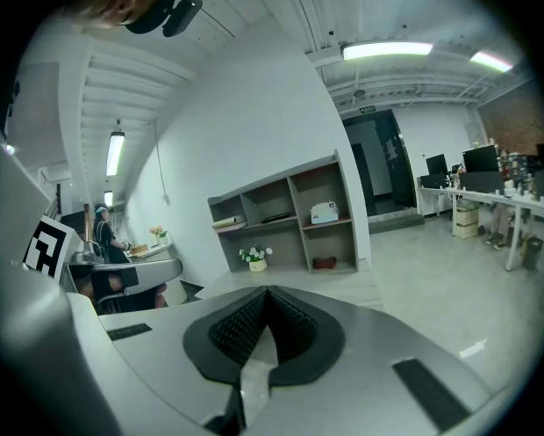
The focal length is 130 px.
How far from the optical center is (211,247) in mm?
1142

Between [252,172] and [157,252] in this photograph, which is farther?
[157,252]

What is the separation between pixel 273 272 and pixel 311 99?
42.22 inches

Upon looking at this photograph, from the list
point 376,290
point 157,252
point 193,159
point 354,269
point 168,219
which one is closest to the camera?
point 376,290

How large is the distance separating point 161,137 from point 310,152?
182.5cm

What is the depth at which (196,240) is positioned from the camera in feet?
4.034

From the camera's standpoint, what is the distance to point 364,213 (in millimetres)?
617

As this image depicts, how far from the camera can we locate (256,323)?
3.37 inches

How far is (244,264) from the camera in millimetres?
1004

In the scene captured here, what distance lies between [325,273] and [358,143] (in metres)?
3.470

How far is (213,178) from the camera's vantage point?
0.971 m

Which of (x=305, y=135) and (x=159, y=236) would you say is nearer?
(x=305, y=135)

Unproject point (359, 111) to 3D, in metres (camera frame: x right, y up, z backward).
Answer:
(1.870, 2.288, -2.071)

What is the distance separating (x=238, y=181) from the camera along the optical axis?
2.899 ft

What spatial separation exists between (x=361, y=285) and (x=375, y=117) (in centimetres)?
377.4

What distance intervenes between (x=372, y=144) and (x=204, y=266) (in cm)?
414.1

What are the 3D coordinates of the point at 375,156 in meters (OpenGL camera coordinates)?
(2.532, 1.504, -2.601)

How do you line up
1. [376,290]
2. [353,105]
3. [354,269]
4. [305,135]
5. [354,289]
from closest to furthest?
[376,290], [354,289], [354,269], [305,135], [353,105]

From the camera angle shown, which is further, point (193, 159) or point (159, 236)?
point (159, 236)

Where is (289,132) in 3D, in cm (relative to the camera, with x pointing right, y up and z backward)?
(9.9, 49.5, -68.3)

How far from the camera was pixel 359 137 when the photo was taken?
8.603 feet

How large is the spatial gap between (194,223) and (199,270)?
55.6 cm

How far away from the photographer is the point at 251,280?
0.776 meters
